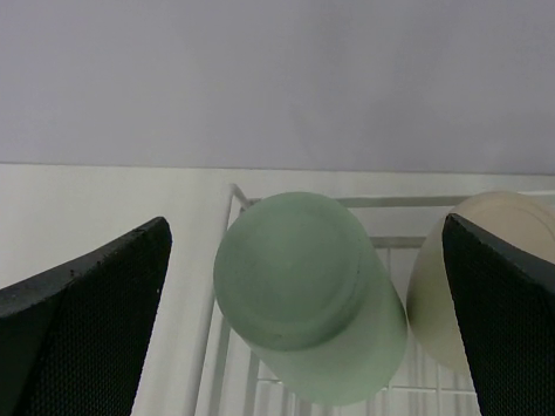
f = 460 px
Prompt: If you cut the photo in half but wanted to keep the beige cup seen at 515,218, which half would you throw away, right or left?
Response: left

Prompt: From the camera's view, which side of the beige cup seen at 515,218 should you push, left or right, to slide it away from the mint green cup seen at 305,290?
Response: left

